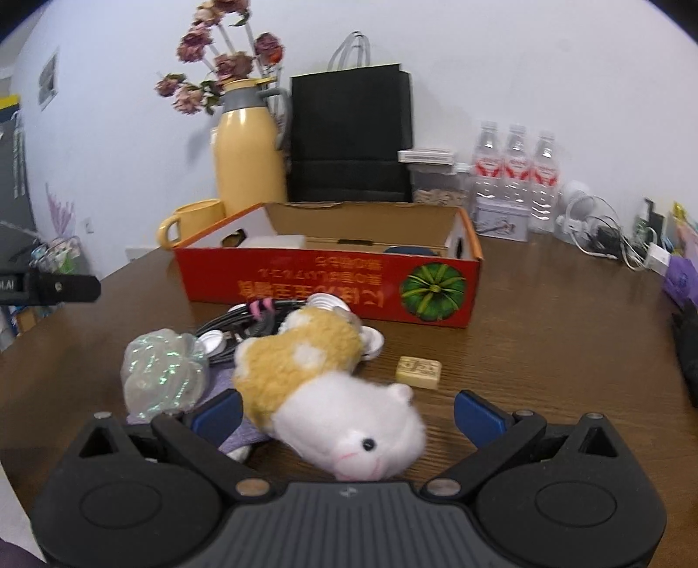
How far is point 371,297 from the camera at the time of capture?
11.90 inches

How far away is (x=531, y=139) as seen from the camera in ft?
1.75

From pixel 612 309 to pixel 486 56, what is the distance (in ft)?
1.85

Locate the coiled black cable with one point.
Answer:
(235, 323)

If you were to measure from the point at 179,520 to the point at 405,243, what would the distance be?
49.0 centimetres

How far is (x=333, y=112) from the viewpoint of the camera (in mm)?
567

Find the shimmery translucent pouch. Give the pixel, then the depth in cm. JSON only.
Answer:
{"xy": [163, 372], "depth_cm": 17.0}

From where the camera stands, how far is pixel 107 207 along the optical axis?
3.678 feet

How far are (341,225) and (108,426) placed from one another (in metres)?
0.47

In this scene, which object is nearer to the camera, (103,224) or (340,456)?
(340,456)

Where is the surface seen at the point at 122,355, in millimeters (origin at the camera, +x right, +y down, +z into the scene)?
(-236, 41, 276)

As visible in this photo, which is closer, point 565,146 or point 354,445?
point 354,445

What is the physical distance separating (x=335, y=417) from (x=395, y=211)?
0.39m

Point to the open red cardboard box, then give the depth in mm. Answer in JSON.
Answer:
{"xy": [331, 288], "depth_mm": 307}

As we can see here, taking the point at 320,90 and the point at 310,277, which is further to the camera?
the point at 320,90

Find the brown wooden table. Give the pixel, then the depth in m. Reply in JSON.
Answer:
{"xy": [545, 349], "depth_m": 0.263}

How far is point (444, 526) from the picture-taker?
0.147 feet

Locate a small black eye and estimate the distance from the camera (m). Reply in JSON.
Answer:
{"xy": [368, 444], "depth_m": 0.142}

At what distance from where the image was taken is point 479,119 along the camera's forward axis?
0.56 m

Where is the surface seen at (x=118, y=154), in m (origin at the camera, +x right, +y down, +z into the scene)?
(-0.937, -0.655, 0.947)

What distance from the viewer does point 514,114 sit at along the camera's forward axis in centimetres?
52.3

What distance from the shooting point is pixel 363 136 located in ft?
1.87
